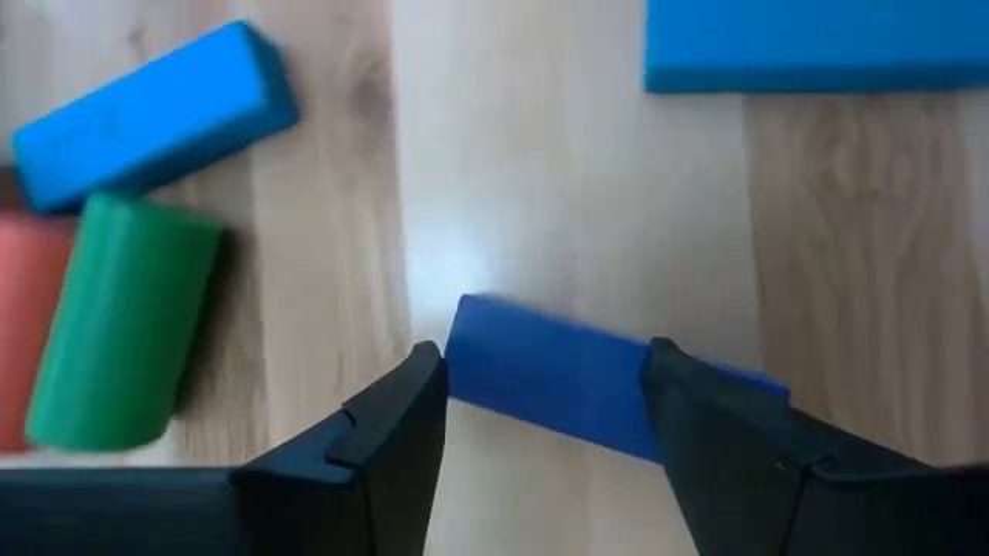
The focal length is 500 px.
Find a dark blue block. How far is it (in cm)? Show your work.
Pixel: (578, 385)
Opposite edges: (544, 427), (576, 325)
Size in the image = √((576 - 544)² + (427 - 325)²) = 107 px
Actual size ≈ 2.4 cm
Depth = focal length · actual size / size in the image = 500 · 2.4 / 107 = 11.2 cm
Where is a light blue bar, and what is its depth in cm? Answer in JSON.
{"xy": [155, 118], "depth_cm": 12.2}
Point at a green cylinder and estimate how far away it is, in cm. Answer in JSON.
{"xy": [116, 340], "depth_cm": 11.8}
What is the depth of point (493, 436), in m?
0.124
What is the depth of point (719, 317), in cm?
11.4
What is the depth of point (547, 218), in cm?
11.8
